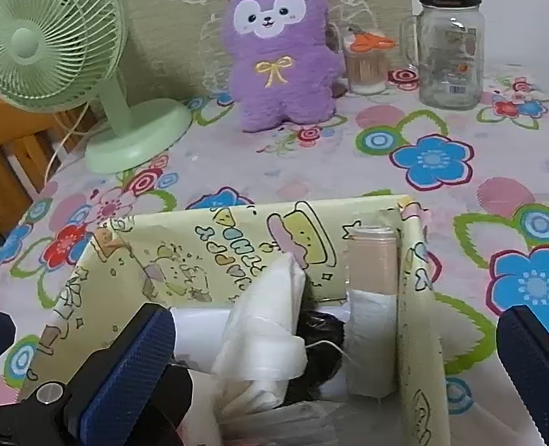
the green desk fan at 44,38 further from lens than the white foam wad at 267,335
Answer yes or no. Yes
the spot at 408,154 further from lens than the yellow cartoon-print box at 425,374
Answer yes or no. Yes
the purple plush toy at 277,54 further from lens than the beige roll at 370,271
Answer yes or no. Yes
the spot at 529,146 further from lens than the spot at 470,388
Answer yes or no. Yes
